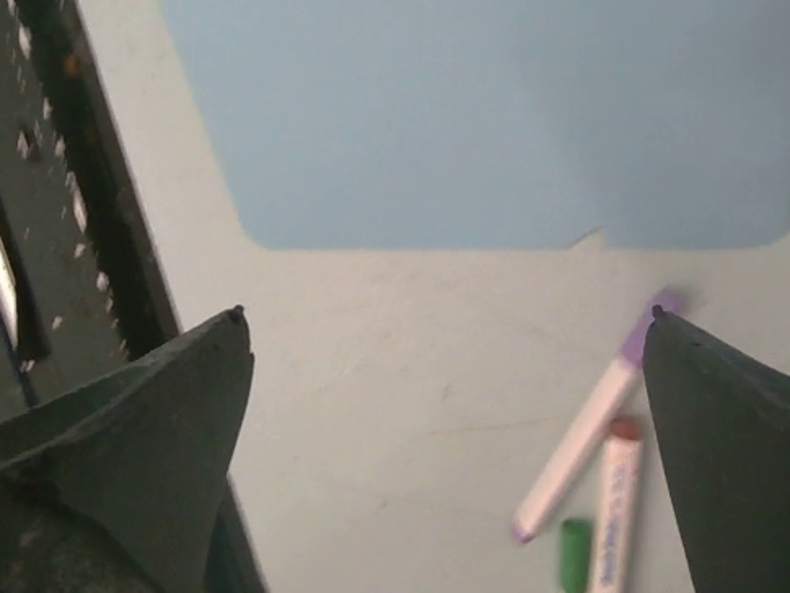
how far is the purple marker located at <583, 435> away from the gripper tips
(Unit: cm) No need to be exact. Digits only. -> 17
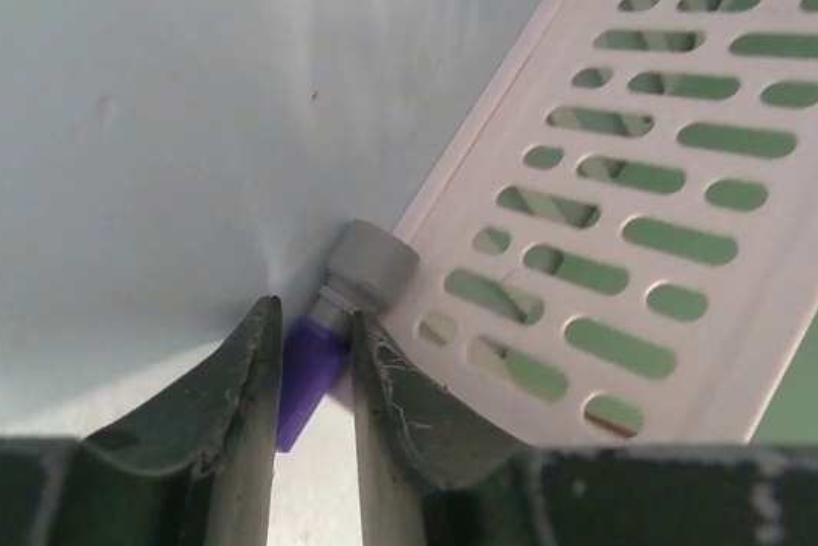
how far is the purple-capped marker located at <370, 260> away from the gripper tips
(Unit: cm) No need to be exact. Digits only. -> 2
